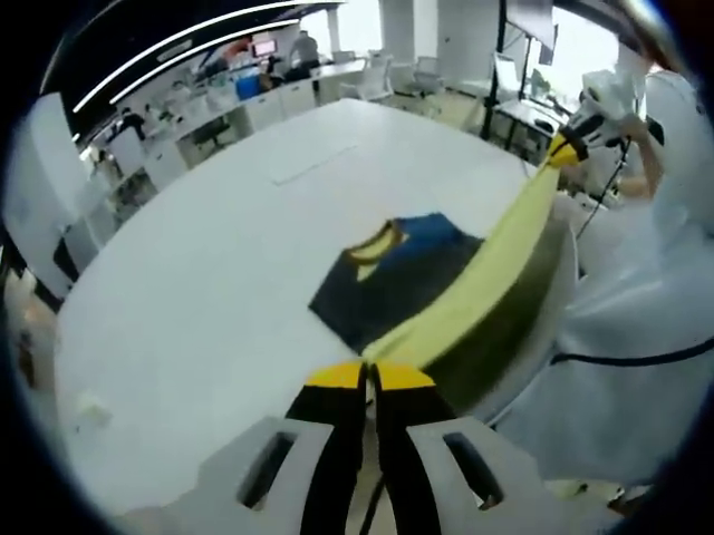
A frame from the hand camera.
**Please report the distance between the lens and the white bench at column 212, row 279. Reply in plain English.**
Measured from the camera, the white bench at column 212, row 279 is 0.456 metres away.

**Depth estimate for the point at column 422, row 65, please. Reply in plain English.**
Looking through the camera, the point at column 422, row 65 is about 2.672 metres away.

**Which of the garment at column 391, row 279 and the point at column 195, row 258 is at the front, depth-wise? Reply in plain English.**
In the depth comparison of the garment at column 391, row 279 and the point at column 195, row 258, the closer one is the garment at column 391, row 279.

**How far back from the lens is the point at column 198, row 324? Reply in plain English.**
The range from the camera to the point at column 198, row 324 is 0.388 metres.

